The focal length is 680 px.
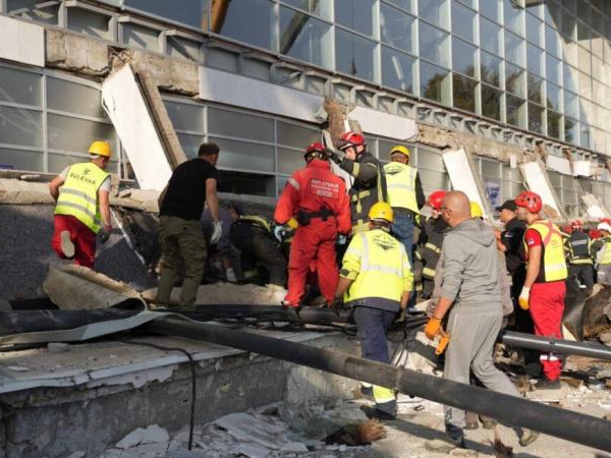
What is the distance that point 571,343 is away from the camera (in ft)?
18.8

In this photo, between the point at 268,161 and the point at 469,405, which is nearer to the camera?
the point at 469,405

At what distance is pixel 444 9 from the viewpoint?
19.5m

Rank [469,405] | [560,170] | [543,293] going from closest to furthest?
1. [469,405]
2. [543,293]
3. [560,170]

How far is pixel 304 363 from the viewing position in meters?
4.16

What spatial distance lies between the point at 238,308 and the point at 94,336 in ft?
6.04

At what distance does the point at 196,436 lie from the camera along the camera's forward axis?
4525 millimetres

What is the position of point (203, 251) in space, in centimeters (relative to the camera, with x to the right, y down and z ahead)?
(-97, 22, 649)

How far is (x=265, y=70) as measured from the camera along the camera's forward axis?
1354 centimetres

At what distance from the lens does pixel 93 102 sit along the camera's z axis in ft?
34.9

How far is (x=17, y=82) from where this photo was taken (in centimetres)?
959

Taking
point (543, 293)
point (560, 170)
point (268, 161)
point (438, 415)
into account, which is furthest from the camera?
point (560, 170)

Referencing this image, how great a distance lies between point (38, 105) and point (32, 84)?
29 cm

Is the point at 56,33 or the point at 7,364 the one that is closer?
the point at 7,364

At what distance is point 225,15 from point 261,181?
10.4 feet

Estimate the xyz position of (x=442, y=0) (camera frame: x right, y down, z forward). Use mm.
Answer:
(3942, -6579, 19517)

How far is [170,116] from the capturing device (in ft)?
37.8

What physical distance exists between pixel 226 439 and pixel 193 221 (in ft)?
8.23

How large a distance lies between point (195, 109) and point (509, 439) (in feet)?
28.1

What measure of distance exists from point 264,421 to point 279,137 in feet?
30.4

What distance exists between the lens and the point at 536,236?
22.7ft

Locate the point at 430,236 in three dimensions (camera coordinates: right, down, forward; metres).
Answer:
(1.60, 0.10, 8.72)

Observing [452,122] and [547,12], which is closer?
[452,122]
